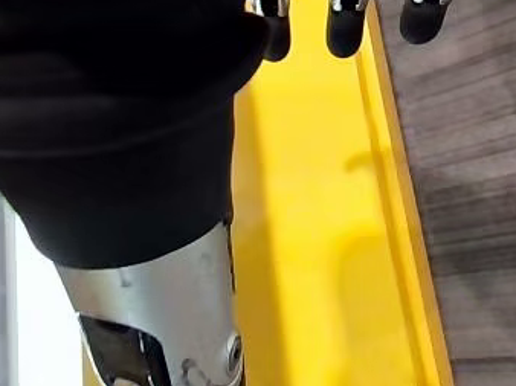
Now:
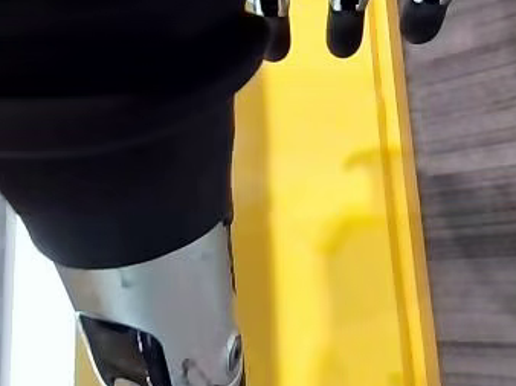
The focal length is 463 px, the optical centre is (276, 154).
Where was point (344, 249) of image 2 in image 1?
[347, 271]
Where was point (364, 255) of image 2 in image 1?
[368, 276]
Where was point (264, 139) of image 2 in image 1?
[260, 166]
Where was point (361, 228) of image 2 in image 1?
[363, 249]
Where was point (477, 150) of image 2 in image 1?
[473, 161]
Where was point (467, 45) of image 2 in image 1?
[453, 57]
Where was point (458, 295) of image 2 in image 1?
[468, 309]
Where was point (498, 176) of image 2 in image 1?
[497, 186]
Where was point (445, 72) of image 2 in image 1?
[434, 86]
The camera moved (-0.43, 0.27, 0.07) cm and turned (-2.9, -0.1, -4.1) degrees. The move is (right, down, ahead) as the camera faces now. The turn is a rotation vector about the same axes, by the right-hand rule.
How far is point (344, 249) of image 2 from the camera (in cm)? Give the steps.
Match in image 1: (347, 271)
Lens distortion: small
With the camera's turn undone = (347, 271) rotated by (2.9, 0.1, 4.1) degrees = (339, 251)
Parallax in x = 339 - 344 = -5 px, too small to triangulate
Depth: about 44.6 cm
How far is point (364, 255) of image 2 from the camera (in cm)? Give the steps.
Match in image 1: (368, 276)
Lens distortion: small
With the camera's turn undone = (368, 276) rotated by (2.9, 0.1, 4.1) degrees = (360, 257)
Parallax in x = 360 - 364 = -4 px, too small to triangulate
Depth: about 43.6 cm
